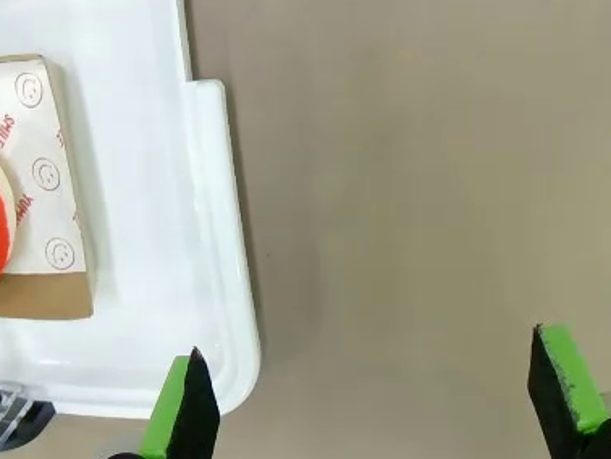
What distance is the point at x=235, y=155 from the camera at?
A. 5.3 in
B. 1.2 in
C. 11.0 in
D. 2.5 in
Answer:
C
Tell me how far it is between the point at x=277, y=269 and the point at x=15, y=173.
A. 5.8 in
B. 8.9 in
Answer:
A
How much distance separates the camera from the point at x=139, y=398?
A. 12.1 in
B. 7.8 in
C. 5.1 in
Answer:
A
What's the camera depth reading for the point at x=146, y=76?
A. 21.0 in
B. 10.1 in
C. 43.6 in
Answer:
B
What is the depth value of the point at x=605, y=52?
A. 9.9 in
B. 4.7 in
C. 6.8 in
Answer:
A
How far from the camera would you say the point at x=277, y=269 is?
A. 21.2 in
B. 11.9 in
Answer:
B
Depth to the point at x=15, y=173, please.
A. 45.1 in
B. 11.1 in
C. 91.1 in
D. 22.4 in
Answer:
B
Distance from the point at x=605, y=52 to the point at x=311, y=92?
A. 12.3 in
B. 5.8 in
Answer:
B
